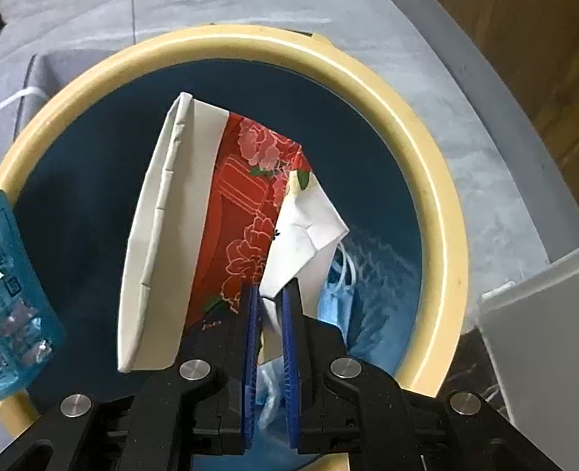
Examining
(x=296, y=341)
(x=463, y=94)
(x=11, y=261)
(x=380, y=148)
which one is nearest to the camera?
(x=296, y=341)

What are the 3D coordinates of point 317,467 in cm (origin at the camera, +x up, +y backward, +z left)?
(-9.1, -13.2, -1.2)

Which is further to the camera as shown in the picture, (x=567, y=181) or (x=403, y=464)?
(x=567, y=181)

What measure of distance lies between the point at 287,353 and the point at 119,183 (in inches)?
8.74

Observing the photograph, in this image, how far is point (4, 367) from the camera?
0.131m

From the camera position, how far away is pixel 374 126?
0.590 feet

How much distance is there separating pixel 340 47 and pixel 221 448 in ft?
1.842

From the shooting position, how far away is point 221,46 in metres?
0.198

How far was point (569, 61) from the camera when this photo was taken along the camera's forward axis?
0.244 meters

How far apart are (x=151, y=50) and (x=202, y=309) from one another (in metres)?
0.166

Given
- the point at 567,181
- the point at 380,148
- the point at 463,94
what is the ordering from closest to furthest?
the point at 380,148
the point at 567,181
the point at 463,94

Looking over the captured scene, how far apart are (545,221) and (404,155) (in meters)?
0.329

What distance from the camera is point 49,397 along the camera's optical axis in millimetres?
171

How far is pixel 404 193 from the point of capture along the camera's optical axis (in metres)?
0.176

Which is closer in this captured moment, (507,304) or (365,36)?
(507,304)

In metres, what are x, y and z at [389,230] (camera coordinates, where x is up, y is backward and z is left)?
(0.002, -0.202, -0.053)

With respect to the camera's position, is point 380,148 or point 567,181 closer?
point 380,148

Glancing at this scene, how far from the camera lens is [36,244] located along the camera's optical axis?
0.212 meters

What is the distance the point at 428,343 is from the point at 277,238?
0.071 meters

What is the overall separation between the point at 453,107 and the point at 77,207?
0.462 metres

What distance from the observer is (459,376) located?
0.366 m

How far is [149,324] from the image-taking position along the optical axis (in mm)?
109

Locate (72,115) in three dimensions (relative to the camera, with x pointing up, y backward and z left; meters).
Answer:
(0.072, -0.203, 0.134)
